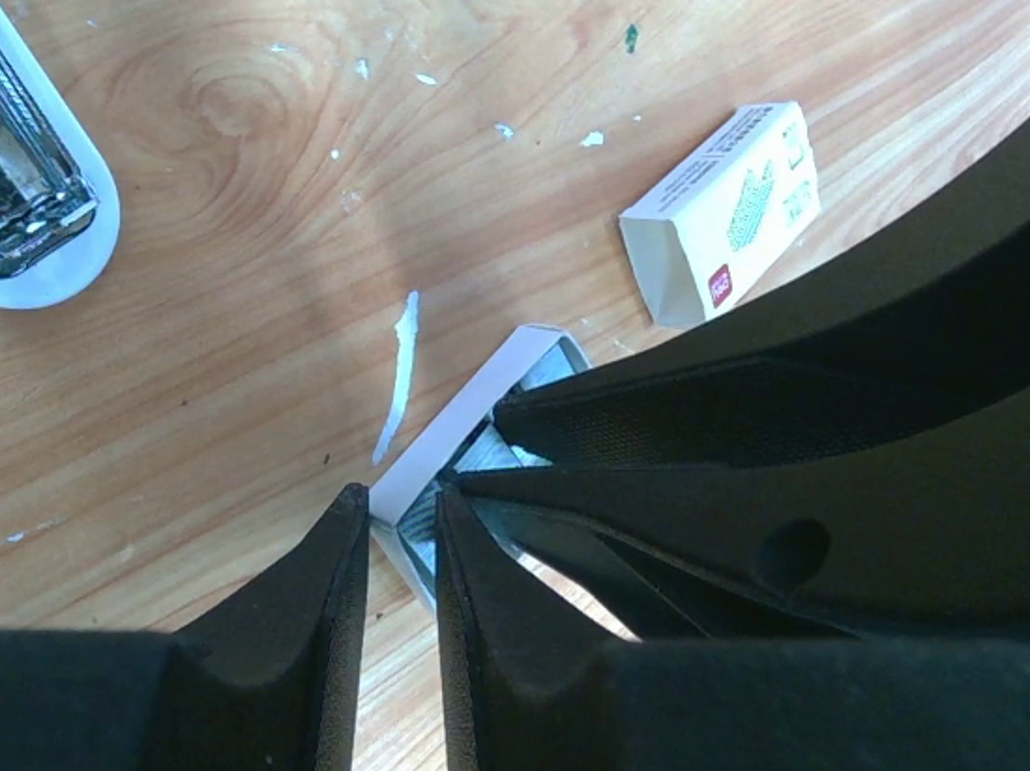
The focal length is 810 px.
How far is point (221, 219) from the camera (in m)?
0.133
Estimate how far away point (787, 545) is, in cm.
8.4
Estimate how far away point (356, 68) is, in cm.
14.3
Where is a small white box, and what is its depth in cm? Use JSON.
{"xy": [710, 227], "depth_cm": 18.0}
